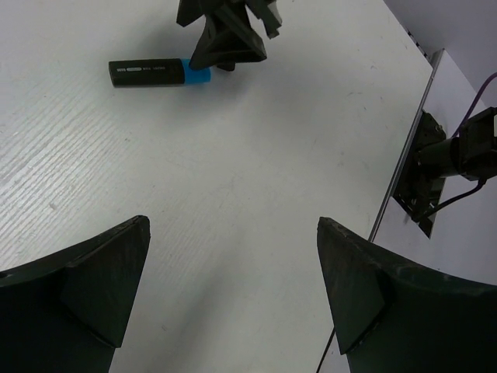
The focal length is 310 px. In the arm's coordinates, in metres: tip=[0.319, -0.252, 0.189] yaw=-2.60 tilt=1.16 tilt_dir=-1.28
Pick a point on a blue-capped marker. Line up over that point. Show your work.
Blue-capped marker: at (172, 71)
Spot straight below the gripper: (150, 238)
Gap right in the image ≈ 0.005 m
Gap up in the image ≈ 0.172 m
Image right, in the arm's axes = (cos(yaw), sin(yaw)) = (cos(-2.60), sin(-2.60)) = (-0.857, -0.516)
Image up, in the arm's axes = (-sin(yaw), cos(yaw)) = (0.516, -0.857)
Move = gap right × image right + gap up × image up = 0.005 × (-0.857, -0.516) + 0.172 × (0.516, -0.857) = (0.084, -0.150) m
Target = tip + move = (0.319, -0.252) + (0.084, -0.150) = (0.403, -0.402) m
Length of the move = √(0.084² + (-0.150)²) = 0.172 m
Lined up to begin with (within 0.02 m)? 0.172 ≥ 0.02, so no
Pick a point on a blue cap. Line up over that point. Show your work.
Blue cap: at (194, 77)
Spot straight below the gripper: (150, 238)
Gap right in the image ≈ 0.032 m
Gap up in the image ≈ 0.175 m
Image right, in the arm's axes = (cos(yaw), sin(yaw)) = (cos(-2.60), sin(-2.60)) = (-0.857, -0.516)
Image up, in the arm's axes = (-sin(yaw), cos(yaw)) = (0.516, -0.857)
Move = gap right × image right + gap up × image up = 0.032 × (-0.857, -0.516) + 0.175 × (0.516, -0.857) = (0.063, -0.166) m
Target = tip + move = (0.319, -0.252) + (0.063, -0.166) = (0.382, -0.418) m
Length of the move = √(0.063² + (-0.166)²) = 0.178 m
Lined up to begin with (within 0.02 m)? 0.178 ≥ 0.02, so no
